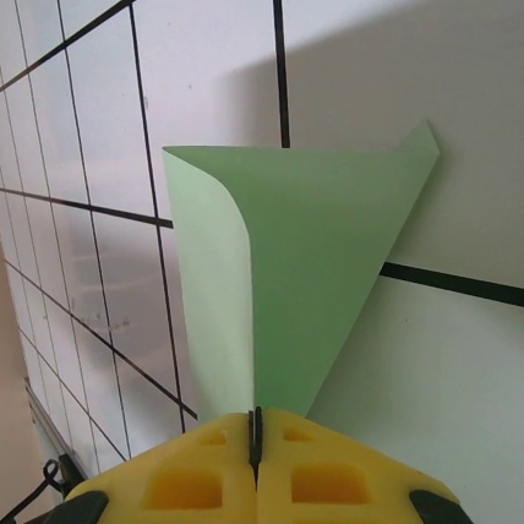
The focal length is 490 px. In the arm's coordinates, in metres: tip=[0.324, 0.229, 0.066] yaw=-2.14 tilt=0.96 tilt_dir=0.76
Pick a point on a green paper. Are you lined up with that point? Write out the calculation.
Green paper: pixel (288, 232)
Going straight down, the gripper lands at: (428, 359)
Error right in the image ≈ -0.016 m
Error up in the image ≈ 0.035 m
Image right, in the arm's axes = (cos(yaw), sin(yaw)) = (cos(-2.14), sin(-2.14)) = (-0.539, -0.842)
Image up, in the arm's axes = (-sin(yaw), cos(yaw)) = (0.842, -0.539)
Move = error right · image right + error up · image up = -0.016 · (-0.539, -0.842) + 0.035 · (0.842, -0.539) = (0.038, -0.005) m
New position = tip + move = (0.324, 0.229) + (0.038, -0.005) = (0.362, 0.224) m
Distance to move = √(0.038² + (-0.005)²) = 0.038 m
Lined up (within 0.02 m)? 0.038 ≥ 0.02, so no
